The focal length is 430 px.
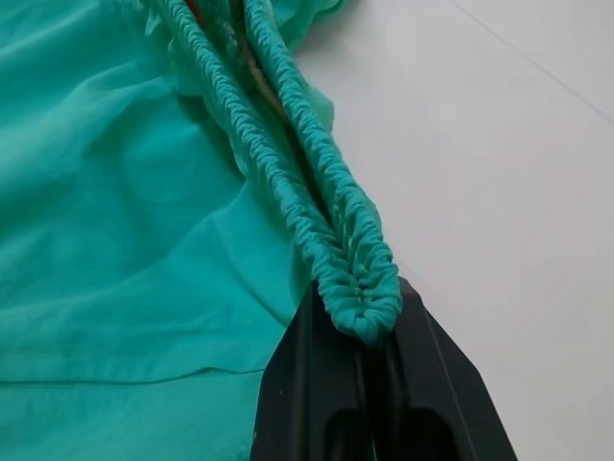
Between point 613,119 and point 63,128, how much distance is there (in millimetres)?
330

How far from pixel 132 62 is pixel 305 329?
16.6cm

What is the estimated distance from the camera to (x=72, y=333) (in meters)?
0.140

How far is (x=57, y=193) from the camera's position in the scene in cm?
15.8

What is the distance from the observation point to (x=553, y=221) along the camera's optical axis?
23.7 cm

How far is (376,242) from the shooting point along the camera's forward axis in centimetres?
7.2

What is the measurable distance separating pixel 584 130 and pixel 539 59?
65mm

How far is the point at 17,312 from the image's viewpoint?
0.141m

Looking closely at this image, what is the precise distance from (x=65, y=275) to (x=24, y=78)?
0.304ft

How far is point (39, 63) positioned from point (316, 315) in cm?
18.3

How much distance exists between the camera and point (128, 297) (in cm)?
14.8

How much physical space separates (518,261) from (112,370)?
19.5 cm

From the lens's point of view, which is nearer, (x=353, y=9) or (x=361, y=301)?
(x=361, y=301)

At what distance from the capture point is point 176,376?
13.6 cm

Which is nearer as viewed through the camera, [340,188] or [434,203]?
[340,188]

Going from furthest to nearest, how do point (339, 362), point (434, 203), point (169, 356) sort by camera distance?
1. point (434, 203)
2. point (169, 356)
3. point (339, 362)

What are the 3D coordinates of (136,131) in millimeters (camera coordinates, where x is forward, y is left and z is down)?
(170, 68, -39)

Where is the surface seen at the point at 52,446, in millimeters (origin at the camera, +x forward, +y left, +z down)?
(130, 80, 68)

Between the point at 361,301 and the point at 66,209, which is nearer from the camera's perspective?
the point at 361,301

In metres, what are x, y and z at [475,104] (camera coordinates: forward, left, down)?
(0.273, -0.109, -0.081)

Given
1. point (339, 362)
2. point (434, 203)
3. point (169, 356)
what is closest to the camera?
point (339, 362)

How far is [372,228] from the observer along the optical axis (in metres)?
0.073

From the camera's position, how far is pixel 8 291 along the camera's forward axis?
0.142 m
